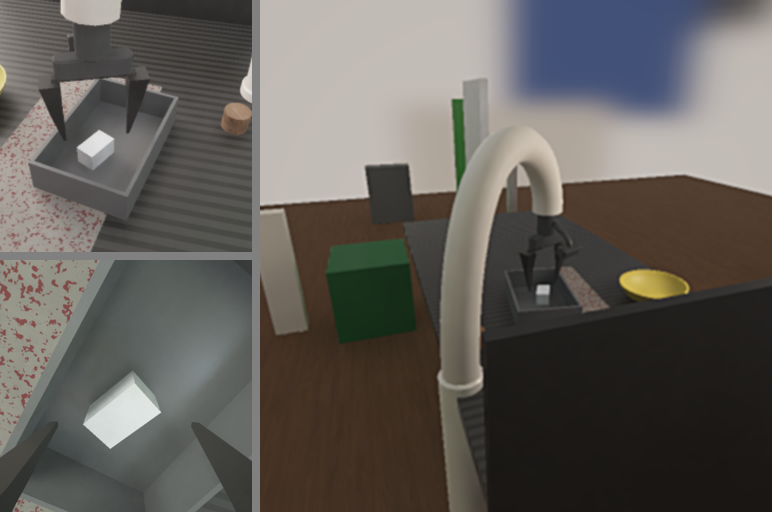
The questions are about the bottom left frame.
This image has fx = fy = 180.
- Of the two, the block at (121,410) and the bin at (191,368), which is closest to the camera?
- the block
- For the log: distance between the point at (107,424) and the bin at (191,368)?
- 9.0 centimetres
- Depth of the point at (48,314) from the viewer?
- 15.1 centimetres
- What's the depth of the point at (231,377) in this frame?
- 17.1 centimetres
